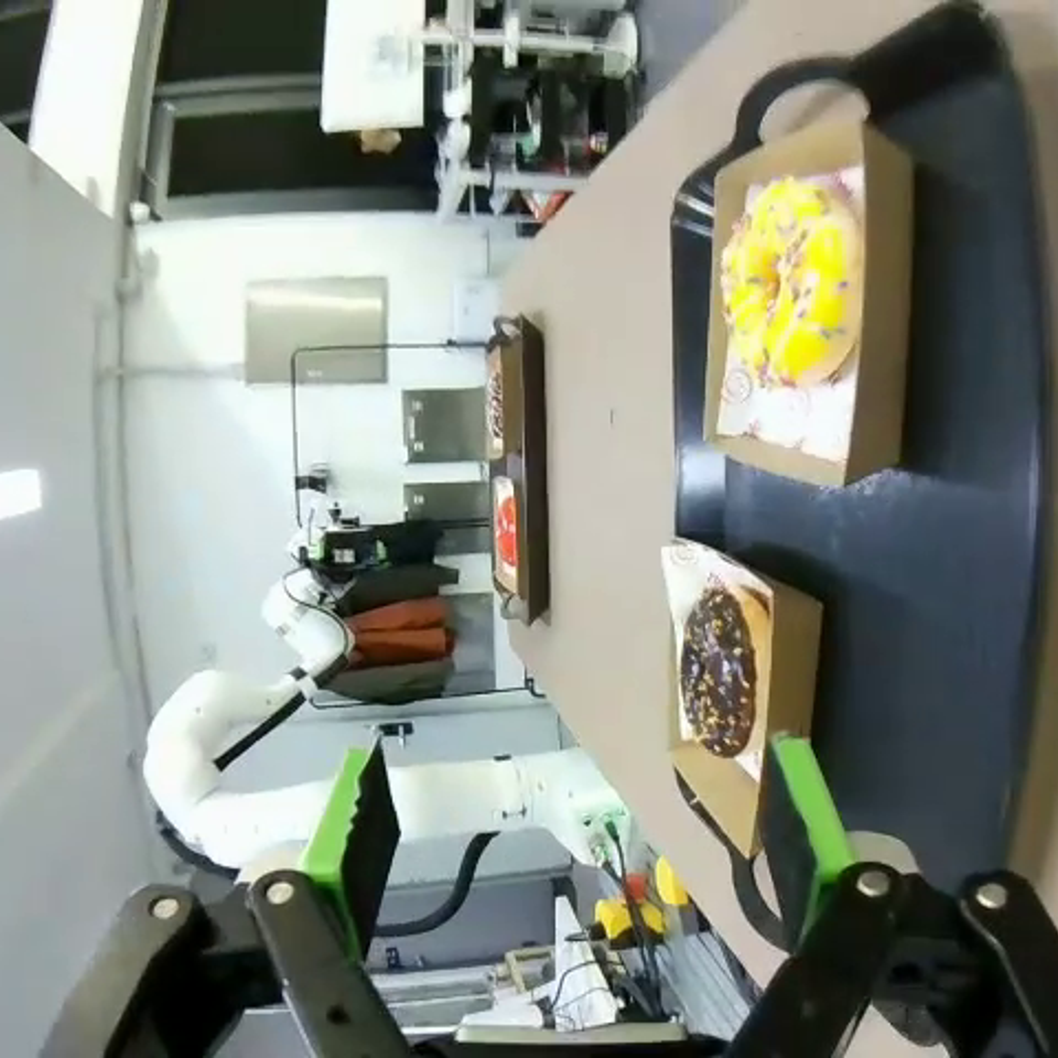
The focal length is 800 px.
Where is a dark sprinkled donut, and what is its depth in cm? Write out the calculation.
Pixel: (719, 660)
Endpoints: (717, 587), (717, 754)
Apparent size = 754 − 587 = 167 px
Real size ≈ 9.2 cm
Depth = focal length × real size ÷ apparent size = 800 × 9.2 ÷ 167 = 44.1 cm
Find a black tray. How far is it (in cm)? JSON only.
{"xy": [920, 556], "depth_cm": 29.6}
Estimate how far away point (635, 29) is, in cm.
260.9
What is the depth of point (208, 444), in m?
3.860
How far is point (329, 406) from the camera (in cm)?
401.7
